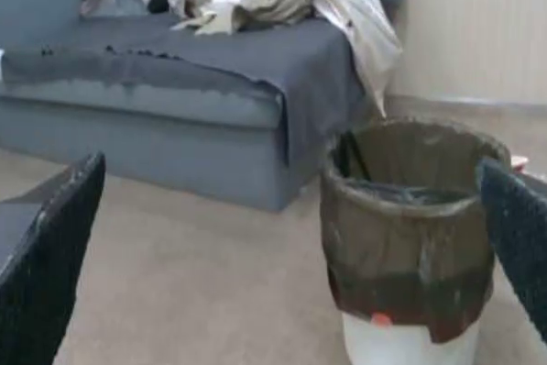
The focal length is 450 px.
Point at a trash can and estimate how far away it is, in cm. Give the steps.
Location: (405, 244)
Endpoints: (322, 247), (492, 271)
Span in the image = √((492 - 322)² + (271 - 247)²) = 172 px
Actual span ≈ 21.9 cm
Depth = focal length × actual span / span in the image = 450 × 21.9 / 172 = 57.3 cm
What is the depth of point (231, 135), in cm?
109.3
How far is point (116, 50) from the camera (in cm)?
125.3
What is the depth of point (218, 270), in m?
0.945
